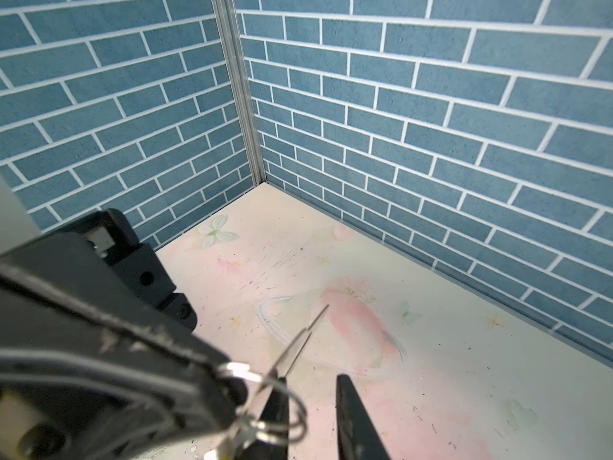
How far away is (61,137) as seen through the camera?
1.529 ft

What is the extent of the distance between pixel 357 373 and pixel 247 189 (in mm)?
612

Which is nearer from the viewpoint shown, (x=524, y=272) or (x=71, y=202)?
(x=524, y=272)

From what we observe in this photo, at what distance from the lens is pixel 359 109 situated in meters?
0.496

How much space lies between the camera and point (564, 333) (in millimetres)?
446

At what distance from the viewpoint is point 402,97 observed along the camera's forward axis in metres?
0.431

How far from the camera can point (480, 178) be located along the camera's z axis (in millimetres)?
414

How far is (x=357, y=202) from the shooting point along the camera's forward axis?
2.053 ft

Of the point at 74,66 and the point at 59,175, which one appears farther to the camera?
the point at 59,175

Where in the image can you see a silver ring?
[281, 410]

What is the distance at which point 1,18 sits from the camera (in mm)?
378

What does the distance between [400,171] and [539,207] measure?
0.216 meters

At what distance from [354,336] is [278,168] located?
19.68 inches

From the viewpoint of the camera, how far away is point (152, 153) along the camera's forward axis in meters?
0.589

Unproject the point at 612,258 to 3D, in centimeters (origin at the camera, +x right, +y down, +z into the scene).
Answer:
(42.0, 3.6, 34.9)

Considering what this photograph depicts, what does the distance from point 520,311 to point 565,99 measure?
0.351 meters

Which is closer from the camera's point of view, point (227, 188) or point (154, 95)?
point (154, 95)

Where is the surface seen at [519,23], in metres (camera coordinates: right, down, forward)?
(0.244, -0.222, 0.304)
